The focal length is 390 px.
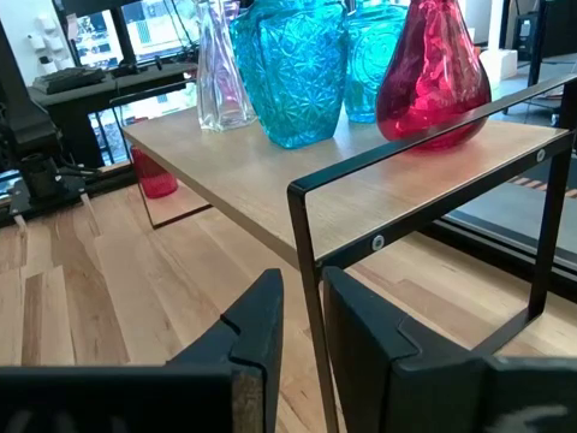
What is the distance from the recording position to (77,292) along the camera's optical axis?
426mm

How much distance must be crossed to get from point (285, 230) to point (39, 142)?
1.948 ft

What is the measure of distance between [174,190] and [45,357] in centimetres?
36.1

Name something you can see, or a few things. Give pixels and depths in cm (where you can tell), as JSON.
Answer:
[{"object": "tabletop", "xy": [222, 175], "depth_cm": 27.4}, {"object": "clear vase", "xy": [219, 72]}, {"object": "red vase", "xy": [156, 175]}, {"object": "shelf", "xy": [391, 181], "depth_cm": 22.1}, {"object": "large teal-blue vase", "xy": [291, 65], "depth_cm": 26.2}]

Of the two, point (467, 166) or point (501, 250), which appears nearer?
point (467, 166)

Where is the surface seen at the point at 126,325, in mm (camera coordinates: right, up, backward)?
(-156, -105, -367)

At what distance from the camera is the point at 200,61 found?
14.90 inches

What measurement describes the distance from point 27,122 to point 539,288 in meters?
0.693

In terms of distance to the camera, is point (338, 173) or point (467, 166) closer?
point (338, 173)

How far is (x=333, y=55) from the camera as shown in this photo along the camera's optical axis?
27.2 cm

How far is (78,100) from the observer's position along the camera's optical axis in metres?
0.981

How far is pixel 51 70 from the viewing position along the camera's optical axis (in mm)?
2669

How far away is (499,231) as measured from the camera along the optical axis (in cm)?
39.0

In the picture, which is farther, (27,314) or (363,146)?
(27,314)

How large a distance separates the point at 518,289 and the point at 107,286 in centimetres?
41.1

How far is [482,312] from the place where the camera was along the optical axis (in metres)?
0.324

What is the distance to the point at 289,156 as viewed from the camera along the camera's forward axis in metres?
0.283

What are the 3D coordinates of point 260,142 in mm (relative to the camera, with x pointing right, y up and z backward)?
(-24, 62, -327)
